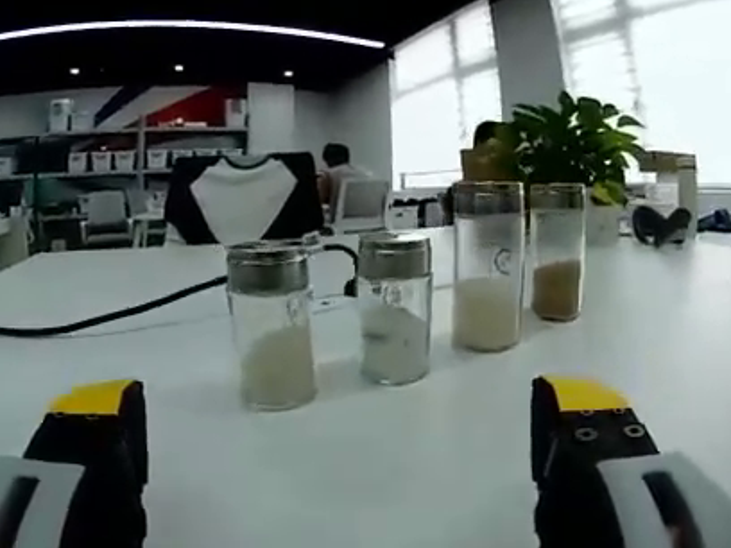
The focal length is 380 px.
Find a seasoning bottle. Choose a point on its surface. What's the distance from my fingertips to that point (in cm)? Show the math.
Where the fingertips would meet: pixel (334, 364), depth ~ 12.4 cm
Seasoning bottle: pixel (395, 262), depth ~ 20.8 cm
Ahead = object depth - fingertip depth = 20.8 - 12.4 = 8.4 cm
Right of the fingertips ~ 3.2 cm
Down from the fingertips ~ -2.7 cm
Total distance = sqrt(ahead**2 + right**2 + down**2) = sqrt(8.4**2 + 3.2**2 + (-2.7)**2) = 9.4 cm
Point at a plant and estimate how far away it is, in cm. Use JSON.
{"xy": [570, 142], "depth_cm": 74.4}
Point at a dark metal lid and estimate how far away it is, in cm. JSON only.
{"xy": [475, 196], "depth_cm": 24.4}
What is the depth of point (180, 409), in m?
0.174
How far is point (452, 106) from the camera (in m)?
3.381
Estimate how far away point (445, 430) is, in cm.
15.9
